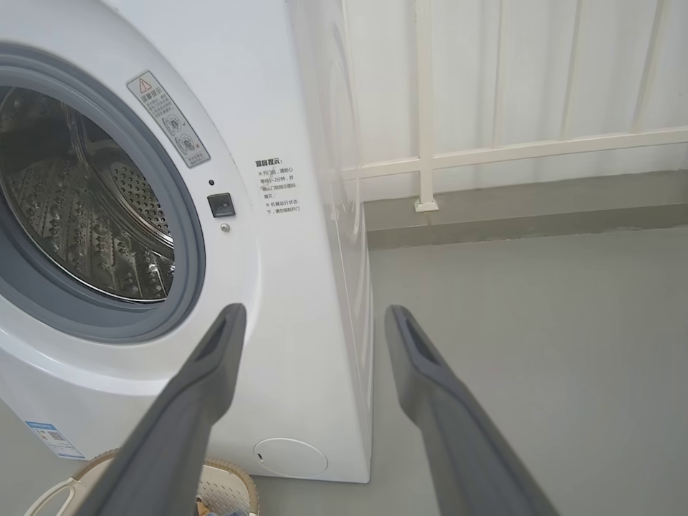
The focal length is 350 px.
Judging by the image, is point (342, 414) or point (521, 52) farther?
point (521, 52)

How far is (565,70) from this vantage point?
905 mm

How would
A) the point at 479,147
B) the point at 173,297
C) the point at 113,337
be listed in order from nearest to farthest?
the point at 173,297, the point at 113,337, the point at 479,147

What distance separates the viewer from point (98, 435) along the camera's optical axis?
519 mm

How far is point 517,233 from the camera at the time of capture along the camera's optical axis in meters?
1.00

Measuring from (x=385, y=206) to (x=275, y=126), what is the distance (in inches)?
35.42

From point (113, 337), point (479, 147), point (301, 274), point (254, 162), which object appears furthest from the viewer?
point (479, 147)

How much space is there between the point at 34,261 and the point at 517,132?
111.1cm

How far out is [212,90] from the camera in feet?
0.81

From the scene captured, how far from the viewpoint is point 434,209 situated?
1.08 m

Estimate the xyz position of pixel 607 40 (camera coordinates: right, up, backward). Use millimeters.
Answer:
(626, 518, -867)

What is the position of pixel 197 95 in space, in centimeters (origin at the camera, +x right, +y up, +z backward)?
(-10.9, 12.2, -25.1)

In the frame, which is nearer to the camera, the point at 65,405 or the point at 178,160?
the point at 178,160

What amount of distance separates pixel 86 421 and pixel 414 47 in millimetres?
1039

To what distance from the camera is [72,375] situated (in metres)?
0.46

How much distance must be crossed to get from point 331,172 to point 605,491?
54.4 cm

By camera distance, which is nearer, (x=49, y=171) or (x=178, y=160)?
(x=178, y=160)

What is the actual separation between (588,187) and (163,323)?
3.788 ft

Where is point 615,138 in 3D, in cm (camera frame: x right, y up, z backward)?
(70.6, 31.1, -96.6)

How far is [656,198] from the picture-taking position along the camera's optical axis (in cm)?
95.6

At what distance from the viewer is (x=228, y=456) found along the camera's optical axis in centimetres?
50.5

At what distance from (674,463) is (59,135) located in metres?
1.07

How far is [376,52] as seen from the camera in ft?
2.91
